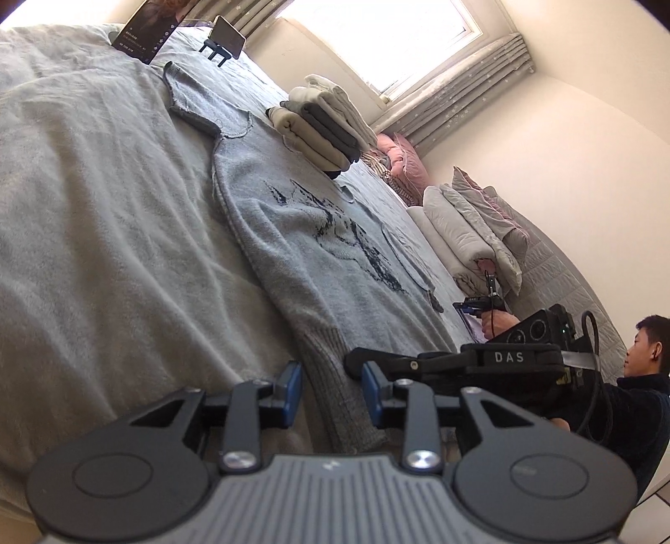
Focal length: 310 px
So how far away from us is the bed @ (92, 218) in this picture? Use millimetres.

around 99 mm

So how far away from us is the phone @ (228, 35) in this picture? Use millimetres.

around 583 mm

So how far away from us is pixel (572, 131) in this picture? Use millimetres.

around 1715 mm

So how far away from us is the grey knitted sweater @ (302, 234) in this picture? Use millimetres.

around 304 mm

